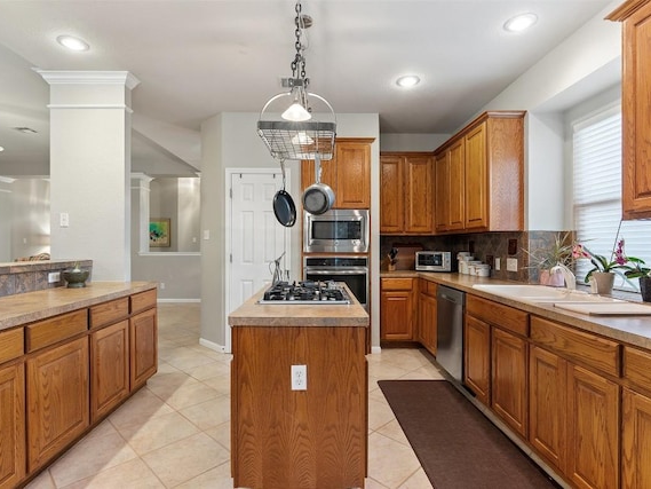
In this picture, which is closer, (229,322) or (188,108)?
(229,322)

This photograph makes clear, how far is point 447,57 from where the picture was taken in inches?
109

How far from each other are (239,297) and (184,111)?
214 cm

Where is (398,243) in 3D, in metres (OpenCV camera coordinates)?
(0.97, -0.02, 4.65)

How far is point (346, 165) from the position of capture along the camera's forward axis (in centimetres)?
379

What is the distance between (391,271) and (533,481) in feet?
8.51

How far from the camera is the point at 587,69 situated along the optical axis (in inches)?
91.8

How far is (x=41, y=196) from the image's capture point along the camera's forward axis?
8.49 metres

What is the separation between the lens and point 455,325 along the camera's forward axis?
294cm

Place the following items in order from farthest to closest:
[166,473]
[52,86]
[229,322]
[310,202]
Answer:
[52,86] → [310,202] → [166,473] → [229,322]

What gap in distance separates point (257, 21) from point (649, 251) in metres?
2.89

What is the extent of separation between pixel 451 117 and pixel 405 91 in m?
1.00

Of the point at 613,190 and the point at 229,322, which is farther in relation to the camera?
the point at 613,190

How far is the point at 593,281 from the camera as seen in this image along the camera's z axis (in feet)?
7.53

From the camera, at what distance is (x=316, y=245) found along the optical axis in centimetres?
375

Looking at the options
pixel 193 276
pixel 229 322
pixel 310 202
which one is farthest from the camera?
pixel 193 276

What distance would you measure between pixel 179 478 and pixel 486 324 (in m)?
2.09

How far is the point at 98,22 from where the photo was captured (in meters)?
2.29

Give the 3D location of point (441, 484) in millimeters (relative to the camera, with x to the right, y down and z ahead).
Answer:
(580, 1209, 1774)

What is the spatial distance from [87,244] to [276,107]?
7.49ft

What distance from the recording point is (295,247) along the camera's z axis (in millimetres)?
3940

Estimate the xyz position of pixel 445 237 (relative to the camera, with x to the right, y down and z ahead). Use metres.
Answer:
(1.58, -0.09, 4.66)

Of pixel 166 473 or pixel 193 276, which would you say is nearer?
pixel 166 473
